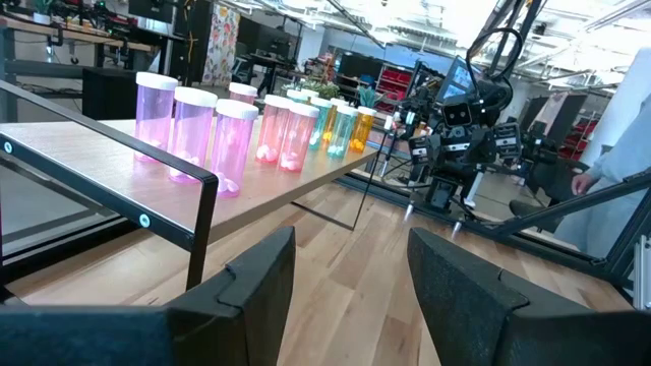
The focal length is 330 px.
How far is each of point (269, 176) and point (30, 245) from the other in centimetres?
24.7

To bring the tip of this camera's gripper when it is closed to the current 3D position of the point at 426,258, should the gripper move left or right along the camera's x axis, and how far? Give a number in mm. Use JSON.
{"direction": "right", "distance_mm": 18}

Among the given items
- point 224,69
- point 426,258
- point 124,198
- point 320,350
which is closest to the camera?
point 426,258

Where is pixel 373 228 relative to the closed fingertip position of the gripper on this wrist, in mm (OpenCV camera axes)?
(76, 60, 506)

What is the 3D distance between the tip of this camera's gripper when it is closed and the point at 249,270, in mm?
46

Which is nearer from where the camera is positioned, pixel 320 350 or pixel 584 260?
pixel 320 350

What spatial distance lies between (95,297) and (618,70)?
498.2 cm

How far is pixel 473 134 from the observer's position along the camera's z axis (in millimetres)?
621

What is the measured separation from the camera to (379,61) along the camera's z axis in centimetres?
425.9

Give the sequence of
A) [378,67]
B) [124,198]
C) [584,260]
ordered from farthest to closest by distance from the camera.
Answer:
[378,67], [584,260], [124,198]

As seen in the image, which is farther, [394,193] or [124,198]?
[394,193]

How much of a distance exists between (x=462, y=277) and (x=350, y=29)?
4.850 meters

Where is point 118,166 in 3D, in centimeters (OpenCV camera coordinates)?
(-14.5, -1.4, 22.7)

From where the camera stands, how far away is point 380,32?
13.938 feet

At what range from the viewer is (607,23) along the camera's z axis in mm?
3447

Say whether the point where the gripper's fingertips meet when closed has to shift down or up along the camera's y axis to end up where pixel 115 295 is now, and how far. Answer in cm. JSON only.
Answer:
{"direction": "down", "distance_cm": 8.5}

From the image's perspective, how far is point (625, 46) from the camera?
3546 millimetres

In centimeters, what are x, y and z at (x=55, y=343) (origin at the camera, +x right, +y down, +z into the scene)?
(-2.8, 1.6, 3.4)

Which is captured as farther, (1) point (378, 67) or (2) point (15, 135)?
(1) point (378, 67)

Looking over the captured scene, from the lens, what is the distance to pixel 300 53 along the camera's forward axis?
5.048 meters

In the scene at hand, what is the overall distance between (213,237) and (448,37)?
445.3cm

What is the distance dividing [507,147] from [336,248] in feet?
1.151

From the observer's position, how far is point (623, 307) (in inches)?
22.35

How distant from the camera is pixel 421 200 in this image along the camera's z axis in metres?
0.758

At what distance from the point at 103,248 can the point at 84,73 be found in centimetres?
327.1

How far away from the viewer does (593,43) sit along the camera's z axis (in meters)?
3.635

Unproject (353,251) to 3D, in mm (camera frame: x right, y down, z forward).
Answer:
(40, 102, 511)
